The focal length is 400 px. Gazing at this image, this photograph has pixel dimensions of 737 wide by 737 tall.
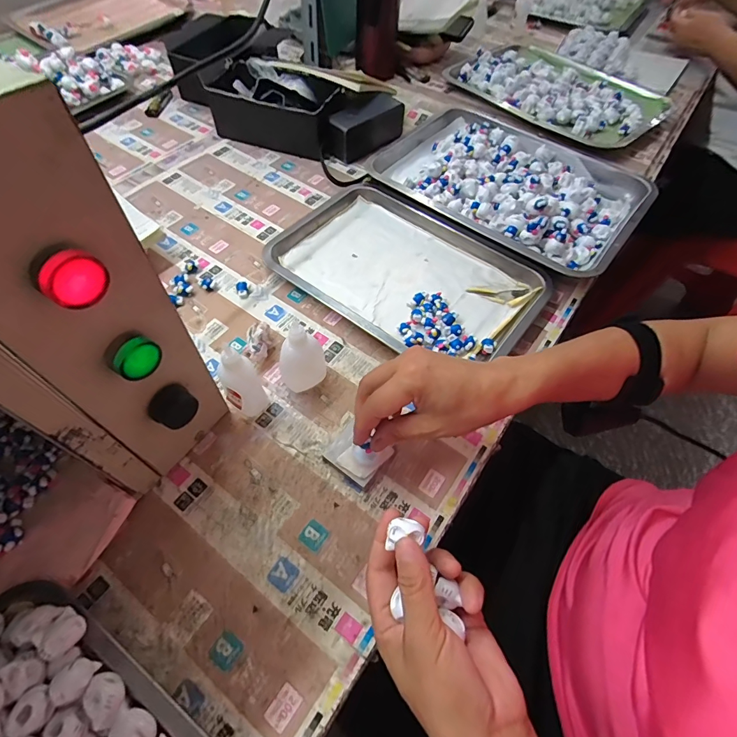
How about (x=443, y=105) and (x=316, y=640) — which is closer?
(x=316, y=640)

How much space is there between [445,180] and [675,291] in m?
1.189

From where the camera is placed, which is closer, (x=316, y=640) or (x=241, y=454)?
(x=316, y=640)

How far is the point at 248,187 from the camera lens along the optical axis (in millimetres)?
591

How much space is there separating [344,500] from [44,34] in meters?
1.063

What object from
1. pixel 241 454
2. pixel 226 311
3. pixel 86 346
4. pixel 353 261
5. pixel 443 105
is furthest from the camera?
pixel 443 105

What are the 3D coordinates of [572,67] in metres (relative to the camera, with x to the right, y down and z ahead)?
(0.353, -0.520, 0.693)

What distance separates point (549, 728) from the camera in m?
0.355

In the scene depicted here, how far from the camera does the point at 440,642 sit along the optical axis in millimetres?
230

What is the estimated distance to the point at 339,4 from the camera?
2.308 feet

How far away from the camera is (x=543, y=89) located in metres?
0.656

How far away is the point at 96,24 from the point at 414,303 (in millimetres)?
934

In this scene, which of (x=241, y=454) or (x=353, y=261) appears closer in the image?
(x=241, y=454)

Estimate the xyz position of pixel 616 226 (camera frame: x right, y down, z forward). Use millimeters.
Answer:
(335, -191, 541)

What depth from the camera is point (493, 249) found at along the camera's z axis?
1.683ft

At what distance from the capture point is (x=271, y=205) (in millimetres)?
568

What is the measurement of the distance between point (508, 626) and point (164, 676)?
1.043 feet

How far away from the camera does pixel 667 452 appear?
112.4cm

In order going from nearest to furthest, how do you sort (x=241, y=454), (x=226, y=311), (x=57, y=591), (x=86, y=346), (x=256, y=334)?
(x=86, y=346), (x=57, y=591), (x=241, y=454), (x=256, y=334), (x=226, y=311)

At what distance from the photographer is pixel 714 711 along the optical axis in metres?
0.187

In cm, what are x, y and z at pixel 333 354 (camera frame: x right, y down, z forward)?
(-3.8, -1.6, 43.8)

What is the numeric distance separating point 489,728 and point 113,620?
26.3 cm

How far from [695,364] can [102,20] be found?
46.66 inches
